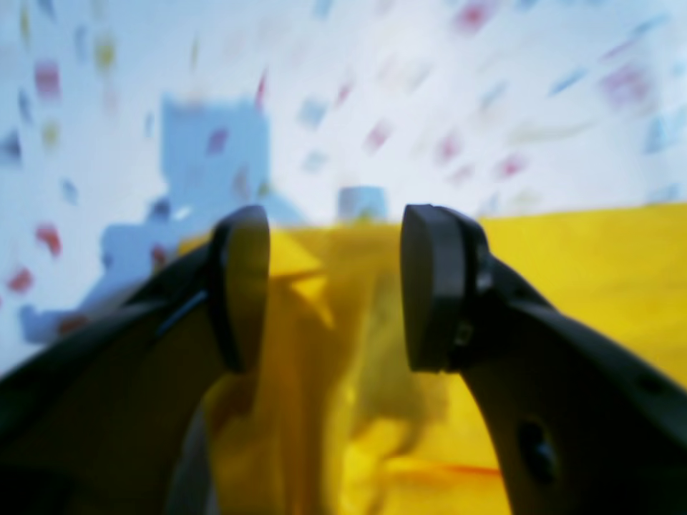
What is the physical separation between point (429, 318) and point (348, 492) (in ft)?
0.283

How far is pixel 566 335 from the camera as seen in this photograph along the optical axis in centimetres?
6.5

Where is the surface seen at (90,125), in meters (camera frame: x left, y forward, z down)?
(0.099, 0.152, -0.052)

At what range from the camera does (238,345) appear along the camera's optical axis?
94mm

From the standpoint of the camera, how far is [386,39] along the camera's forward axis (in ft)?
0.505

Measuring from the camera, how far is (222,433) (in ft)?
0.443

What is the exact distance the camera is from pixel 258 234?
11.0 centimetres

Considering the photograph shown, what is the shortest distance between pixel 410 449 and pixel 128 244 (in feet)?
0.424

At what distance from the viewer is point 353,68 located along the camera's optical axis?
0.153m

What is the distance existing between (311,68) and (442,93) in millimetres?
52

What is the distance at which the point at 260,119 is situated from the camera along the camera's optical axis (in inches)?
6.01

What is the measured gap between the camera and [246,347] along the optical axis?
10.0 centimetres

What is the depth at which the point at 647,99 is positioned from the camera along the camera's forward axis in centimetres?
15.1

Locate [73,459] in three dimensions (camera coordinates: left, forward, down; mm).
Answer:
(39, 55, 29)

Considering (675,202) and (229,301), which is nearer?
(229,301)

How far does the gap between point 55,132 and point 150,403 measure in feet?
0.443

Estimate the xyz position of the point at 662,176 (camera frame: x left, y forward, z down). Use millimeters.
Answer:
(-124, 149, -32)

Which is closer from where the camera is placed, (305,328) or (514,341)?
(514,341)

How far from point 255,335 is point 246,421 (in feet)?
0.148

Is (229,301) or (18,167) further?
(18,167)
